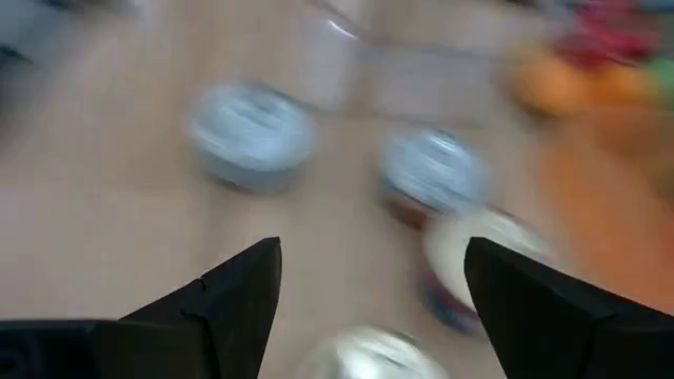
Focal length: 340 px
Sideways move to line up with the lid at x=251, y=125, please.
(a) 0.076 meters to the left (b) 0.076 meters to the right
a
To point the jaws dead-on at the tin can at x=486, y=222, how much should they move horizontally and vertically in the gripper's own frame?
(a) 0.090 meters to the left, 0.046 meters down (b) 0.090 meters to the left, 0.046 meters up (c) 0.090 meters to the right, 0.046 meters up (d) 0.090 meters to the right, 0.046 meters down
d
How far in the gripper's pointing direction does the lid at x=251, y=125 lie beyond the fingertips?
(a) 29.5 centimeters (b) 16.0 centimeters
b
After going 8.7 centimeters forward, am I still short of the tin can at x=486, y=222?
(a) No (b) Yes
b
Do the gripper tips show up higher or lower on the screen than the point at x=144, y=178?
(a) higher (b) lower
b
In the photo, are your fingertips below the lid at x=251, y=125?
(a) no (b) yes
b
